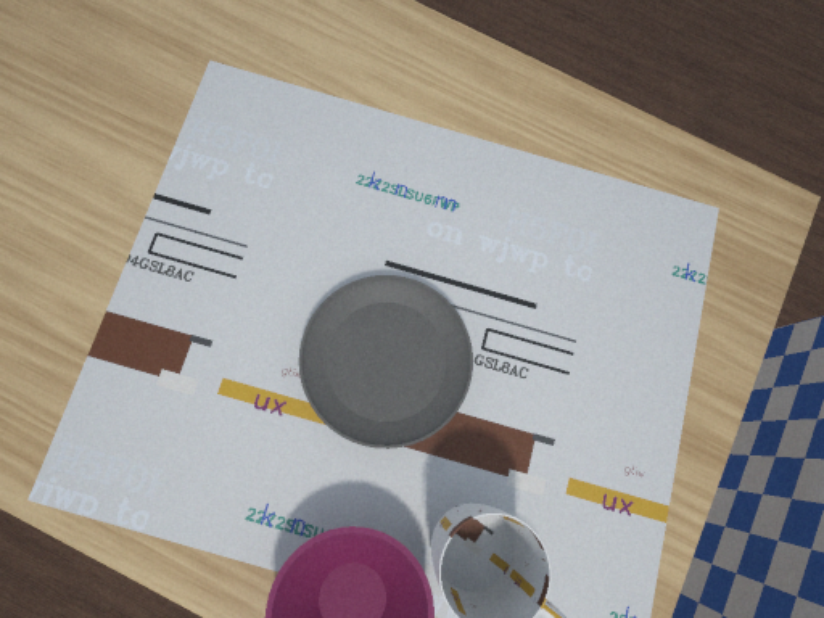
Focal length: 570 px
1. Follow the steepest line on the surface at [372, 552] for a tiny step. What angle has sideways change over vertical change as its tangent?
37°
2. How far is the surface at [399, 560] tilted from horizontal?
58°
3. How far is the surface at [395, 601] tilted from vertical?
40°
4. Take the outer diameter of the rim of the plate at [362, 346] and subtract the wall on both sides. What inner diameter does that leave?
15.0 cm
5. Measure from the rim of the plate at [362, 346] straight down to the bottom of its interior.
1.2 cm
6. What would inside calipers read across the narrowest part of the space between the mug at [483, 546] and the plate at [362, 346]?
6.2 cm
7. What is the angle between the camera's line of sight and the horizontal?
77°
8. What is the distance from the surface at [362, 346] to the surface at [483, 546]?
20.1 cm
